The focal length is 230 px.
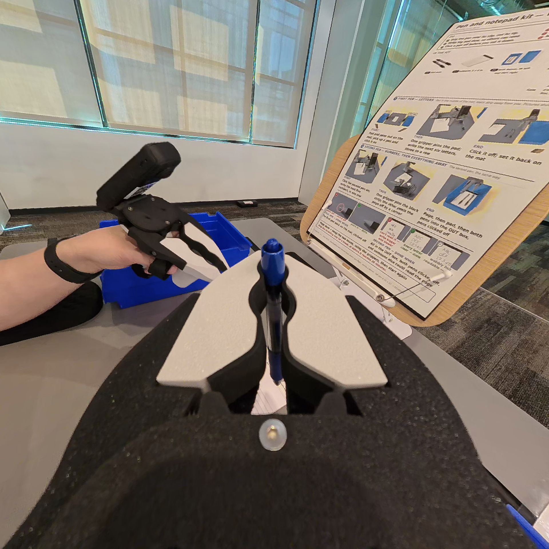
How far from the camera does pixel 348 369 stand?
0.066 m

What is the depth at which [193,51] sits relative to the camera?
224.6 centimetres

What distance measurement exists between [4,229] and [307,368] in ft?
9.638

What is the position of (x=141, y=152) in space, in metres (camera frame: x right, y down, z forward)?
(-0.136, -0.125, 0.236)

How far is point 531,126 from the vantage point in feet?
0.887

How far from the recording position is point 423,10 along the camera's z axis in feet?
10.767

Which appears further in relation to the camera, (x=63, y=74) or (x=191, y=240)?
(x=63, y=74)

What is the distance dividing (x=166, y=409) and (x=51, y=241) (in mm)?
785

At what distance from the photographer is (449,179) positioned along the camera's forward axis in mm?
319

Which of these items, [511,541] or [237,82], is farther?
[237,82]

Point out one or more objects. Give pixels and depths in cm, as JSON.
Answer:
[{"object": "blue pen", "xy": [272, 258], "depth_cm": 10.0}, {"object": "lined paper", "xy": [267, 399], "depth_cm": 34.0}]

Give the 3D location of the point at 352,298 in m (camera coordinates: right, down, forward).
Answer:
(0.032, 0.010, 0.093)

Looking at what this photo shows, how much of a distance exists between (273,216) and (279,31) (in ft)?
6.482

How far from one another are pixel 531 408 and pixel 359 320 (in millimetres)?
1846

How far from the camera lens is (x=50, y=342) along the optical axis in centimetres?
37.1

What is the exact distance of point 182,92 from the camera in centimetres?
235.9

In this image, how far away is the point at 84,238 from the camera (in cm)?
29.7

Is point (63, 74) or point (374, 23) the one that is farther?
point (374, 23)
